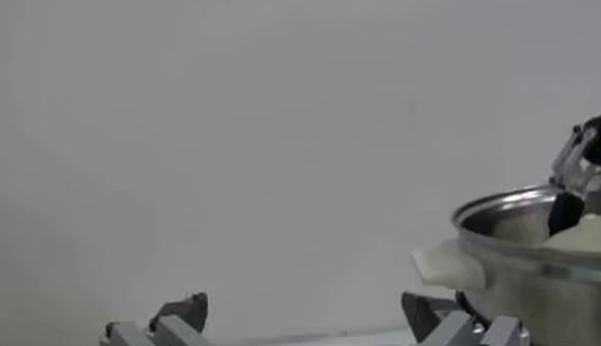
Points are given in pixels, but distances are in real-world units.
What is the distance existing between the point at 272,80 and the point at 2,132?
40.7 centimetres

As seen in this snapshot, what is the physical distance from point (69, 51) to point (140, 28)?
109 millimetres

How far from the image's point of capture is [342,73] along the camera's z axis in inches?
27.28

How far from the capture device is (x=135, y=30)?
686 millimetres

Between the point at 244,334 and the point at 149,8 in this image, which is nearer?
the point at 149,8

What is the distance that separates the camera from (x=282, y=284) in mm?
726

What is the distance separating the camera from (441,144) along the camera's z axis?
0.70 m

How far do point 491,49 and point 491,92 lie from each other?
0.06 metres

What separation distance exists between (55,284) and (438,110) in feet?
2.05

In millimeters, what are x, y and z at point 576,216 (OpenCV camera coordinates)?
(226, 35, 407)

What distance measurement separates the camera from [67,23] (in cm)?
68.5

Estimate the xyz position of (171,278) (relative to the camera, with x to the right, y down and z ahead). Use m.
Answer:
(-0.195, 0.159, 0.724)

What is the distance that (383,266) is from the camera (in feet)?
2.37

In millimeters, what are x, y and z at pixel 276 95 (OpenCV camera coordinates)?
(-35, -109, 696)

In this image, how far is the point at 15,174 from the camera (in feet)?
2.32

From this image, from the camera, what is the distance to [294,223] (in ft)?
2.35

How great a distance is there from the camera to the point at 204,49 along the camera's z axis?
68.9 centimetres

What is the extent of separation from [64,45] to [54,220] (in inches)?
10.13

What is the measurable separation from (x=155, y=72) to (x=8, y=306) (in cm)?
43.0
